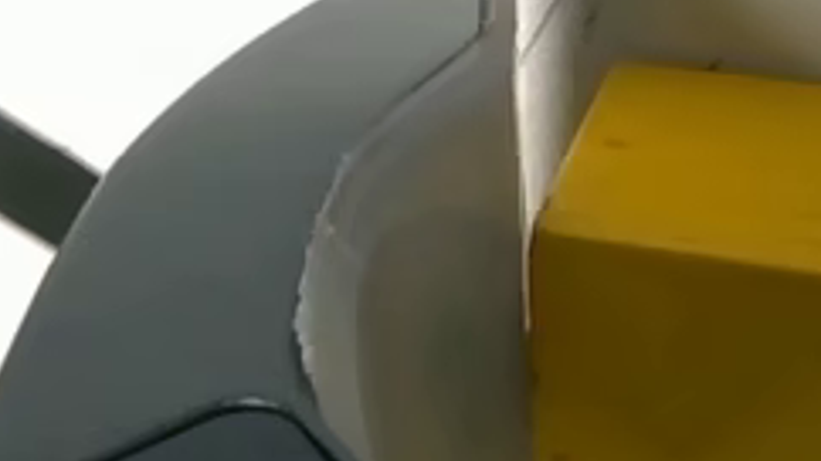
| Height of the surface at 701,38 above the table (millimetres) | 0 |
